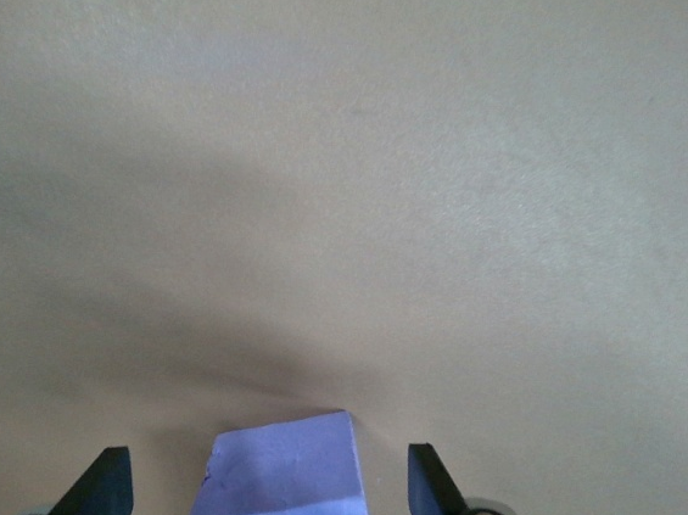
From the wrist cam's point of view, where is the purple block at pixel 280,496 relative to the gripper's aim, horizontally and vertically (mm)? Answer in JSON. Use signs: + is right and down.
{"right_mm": 4, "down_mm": 11}
